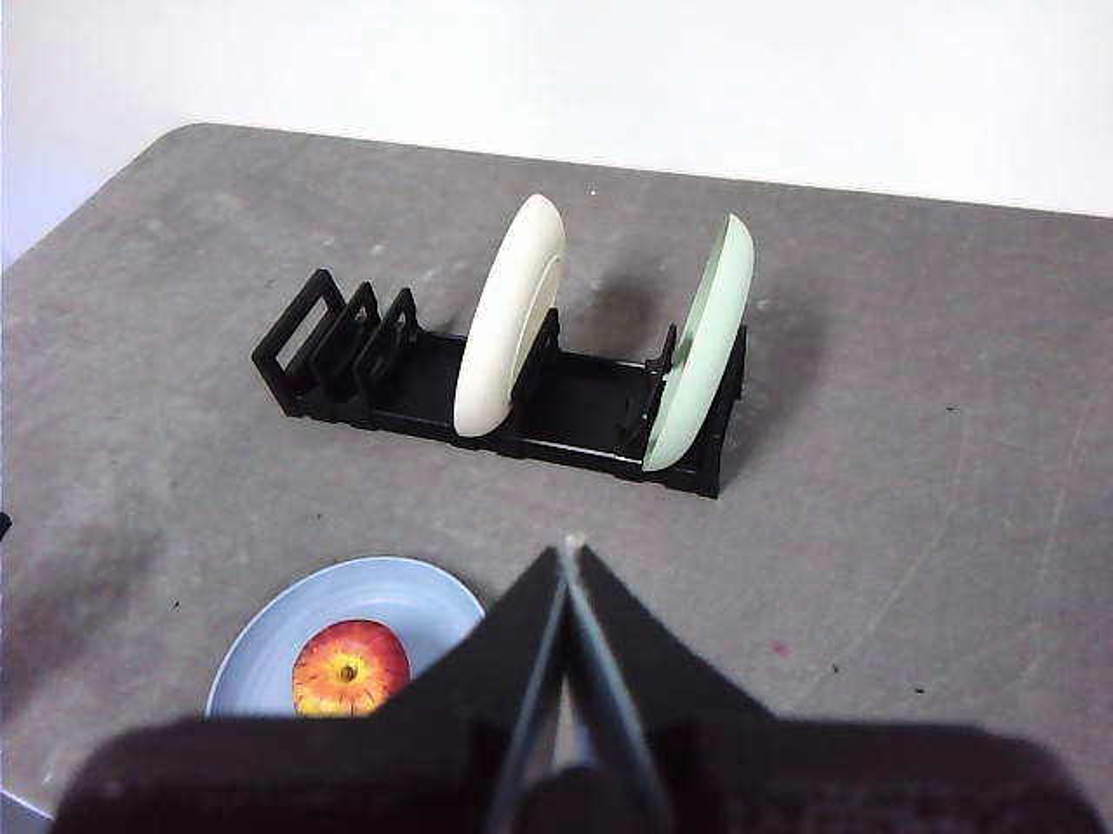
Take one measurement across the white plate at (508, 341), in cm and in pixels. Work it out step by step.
Real size: about 18.3 cm
Opposite edges: (464, 436), (554, 204)
Size in the image = sqrt((554 - 464)^2 + (436 - 204)^2) = 249 px
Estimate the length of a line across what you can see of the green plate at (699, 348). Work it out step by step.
Real size: about 17.3 cm
Opposite edges: (657, 470), (749, 232)
Size in the image = sqrt((749 - 657)^2 + (470 - 232)^2) = 255 px
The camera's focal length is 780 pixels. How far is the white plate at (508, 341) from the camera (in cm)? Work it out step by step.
Distance = focal length * real size / size in the image = 780 * 18.3 / 249 = 57.3 cm
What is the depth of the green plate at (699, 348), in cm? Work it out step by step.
Distance = focal length * real size / size in the image = 780 * 17.3 / 255 = 52.9 cm
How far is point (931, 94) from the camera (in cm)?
73.9
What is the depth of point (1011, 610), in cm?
53.5
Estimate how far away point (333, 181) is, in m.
0.95
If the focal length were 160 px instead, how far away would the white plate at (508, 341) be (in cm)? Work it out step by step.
Distance = focal length * real size / size in the image = 160 * 18.3 / 249 = 11.8 cm
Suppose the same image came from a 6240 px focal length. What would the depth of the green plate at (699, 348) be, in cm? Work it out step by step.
Distance = focal length * real size / size in the image = 6240 * 17.3 / 255 = 423.3 cm
